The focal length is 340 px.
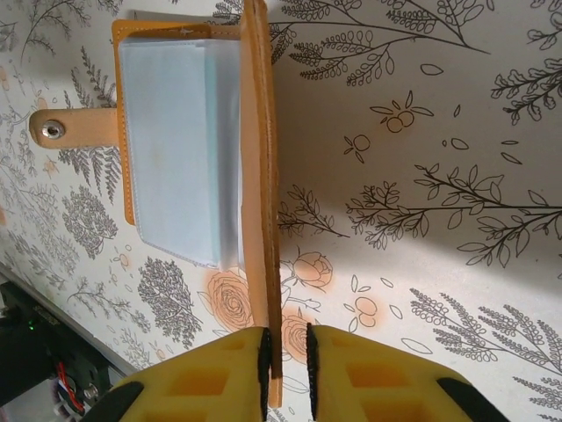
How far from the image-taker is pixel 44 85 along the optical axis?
0.747 feet

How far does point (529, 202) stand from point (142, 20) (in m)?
0.17

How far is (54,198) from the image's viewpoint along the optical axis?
0.27m

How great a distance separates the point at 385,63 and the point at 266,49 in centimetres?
4.5

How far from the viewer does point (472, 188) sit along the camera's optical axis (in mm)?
104

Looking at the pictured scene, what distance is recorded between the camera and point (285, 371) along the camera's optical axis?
17.4 cm

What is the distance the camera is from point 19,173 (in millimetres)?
292

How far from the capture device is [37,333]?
33.4 centimetres

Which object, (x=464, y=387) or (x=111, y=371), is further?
(x=111, y=371)

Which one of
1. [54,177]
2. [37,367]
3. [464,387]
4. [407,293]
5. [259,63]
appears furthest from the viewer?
[37,367]

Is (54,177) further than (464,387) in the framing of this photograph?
Yes

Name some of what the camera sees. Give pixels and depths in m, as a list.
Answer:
- card holder (175,149): 0.149 m

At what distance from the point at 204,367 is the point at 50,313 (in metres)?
0.37

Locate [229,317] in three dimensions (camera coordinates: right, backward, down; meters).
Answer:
(-0.029, -0.187, 0.058)

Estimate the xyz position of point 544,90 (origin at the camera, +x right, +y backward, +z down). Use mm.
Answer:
(68, -88, -31)

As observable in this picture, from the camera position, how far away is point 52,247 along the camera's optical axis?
0.980 feet

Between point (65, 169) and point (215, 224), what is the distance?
16.2cm

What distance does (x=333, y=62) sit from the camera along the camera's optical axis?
0.382ft
